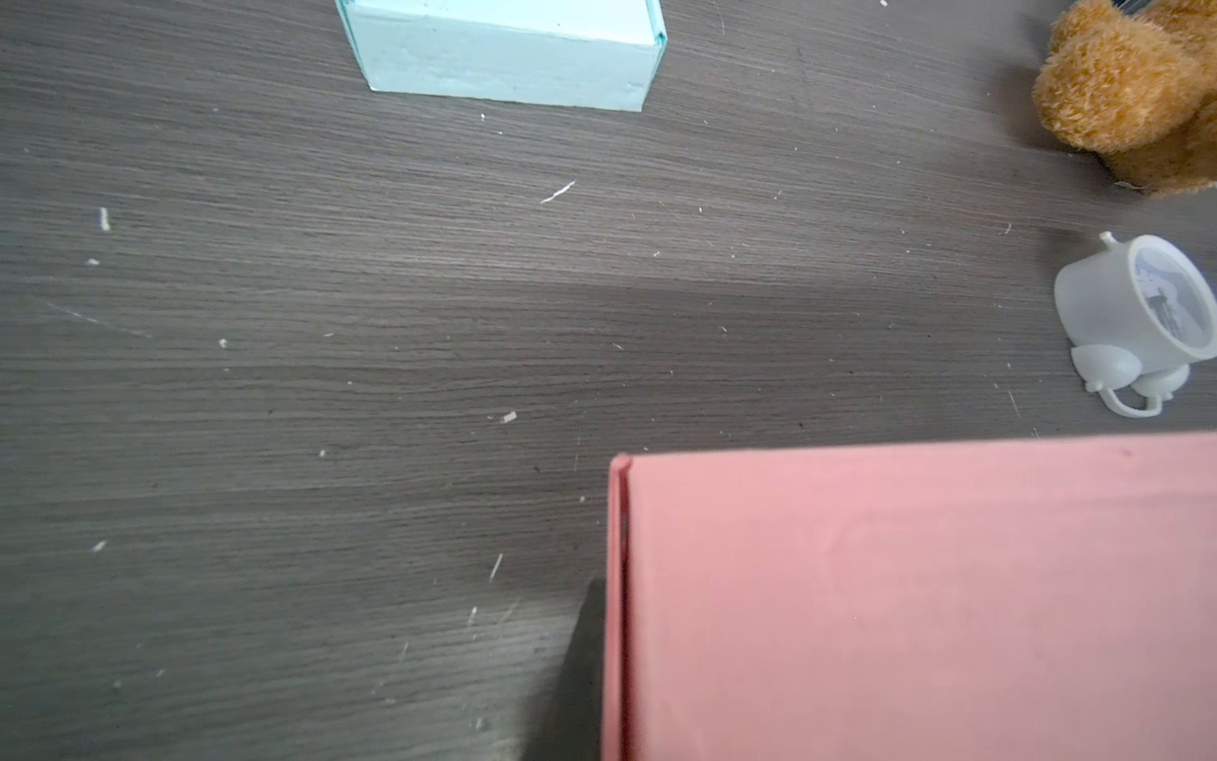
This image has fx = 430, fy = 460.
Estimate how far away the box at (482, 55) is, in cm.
21.2
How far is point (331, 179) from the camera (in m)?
0.200
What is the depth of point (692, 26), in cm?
29.4
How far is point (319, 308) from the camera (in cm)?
18.4
